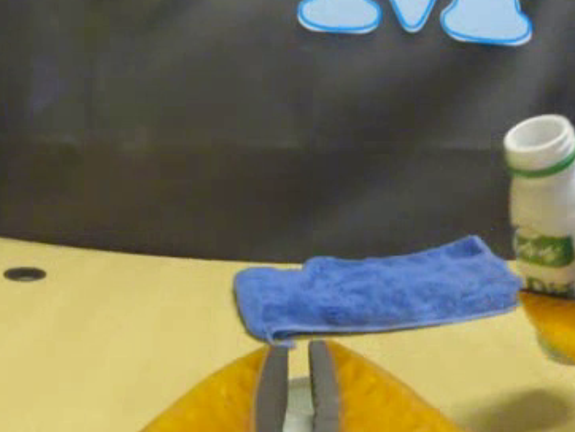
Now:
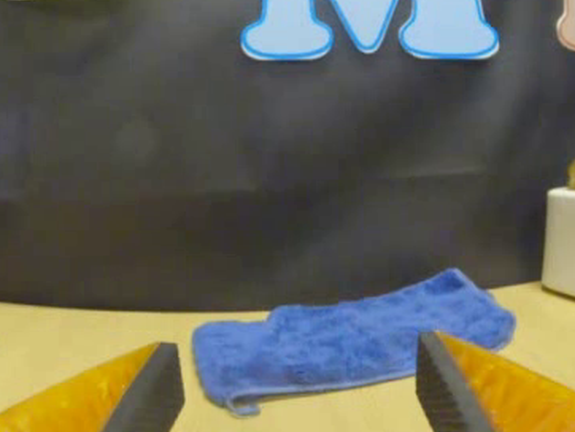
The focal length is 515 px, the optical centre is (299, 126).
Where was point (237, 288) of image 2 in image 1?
[275, 240]
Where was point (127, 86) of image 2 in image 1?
[190, 48]
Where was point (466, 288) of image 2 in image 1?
[483, 254]
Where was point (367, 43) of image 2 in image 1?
[412, 23]
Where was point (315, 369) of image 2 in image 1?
[347, 312]
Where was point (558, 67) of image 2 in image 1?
out of view
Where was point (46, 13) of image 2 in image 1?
out of view
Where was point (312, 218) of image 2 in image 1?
[349, 179]
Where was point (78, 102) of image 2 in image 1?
[142, 60]
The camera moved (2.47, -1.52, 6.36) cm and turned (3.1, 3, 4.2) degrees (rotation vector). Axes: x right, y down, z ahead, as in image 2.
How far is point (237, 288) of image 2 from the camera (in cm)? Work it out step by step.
Match in image 1: (275, 240)
Lens distortion: too large to triangulate
Depth ~ 65.8 cm
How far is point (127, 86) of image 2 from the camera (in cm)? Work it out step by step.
Match in image 1: (190, 48)
Lens distortion: too large to triangulate
Depth ~ 63.5 cm
